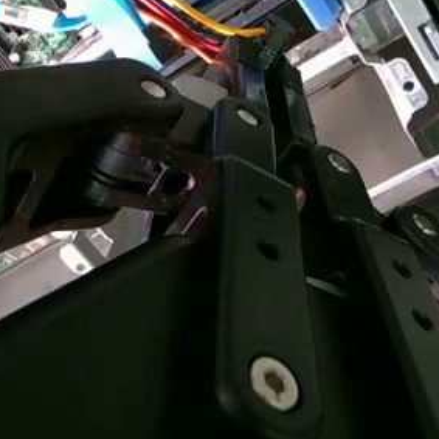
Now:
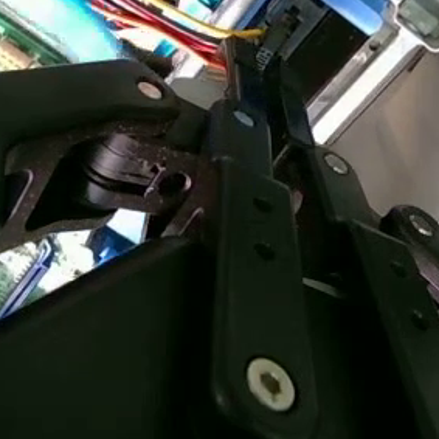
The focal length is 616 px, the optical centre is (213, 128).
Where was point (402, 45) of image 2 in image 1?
[341, 51]
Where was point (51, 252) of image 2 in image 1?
out of view
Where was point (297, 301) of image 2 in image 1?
on the gripper
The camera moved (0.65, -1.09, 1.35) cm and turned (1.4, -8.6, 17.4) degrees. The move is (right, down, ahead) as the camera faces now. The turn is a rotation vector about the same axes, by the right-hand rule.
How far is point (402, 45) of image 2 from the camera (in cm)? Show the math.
In image 1: (341, 51)
Lens distortion: small
With the camera's turn undone = (341, 51) rotated by (-1.4, 8.6, -17.4) degrees = (411, 13)
Parallax in y = 13 - 45 = -32 px
Pixels from centre = 13 - 128 = -115 px
Depth = (focal length · move down - pixels from centre · move ahead) / parallax = (616 · (-1.09) - (-115) · 1.35) / (-32) = (-671.44 - (-155.25)) / (-32) = -516.19 / (-32) = 16.1 cm
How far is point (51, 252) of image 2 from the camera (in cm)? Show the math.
In image 1: out of view, so can't triangulate
Estimated depth ≈ 36.9 cm
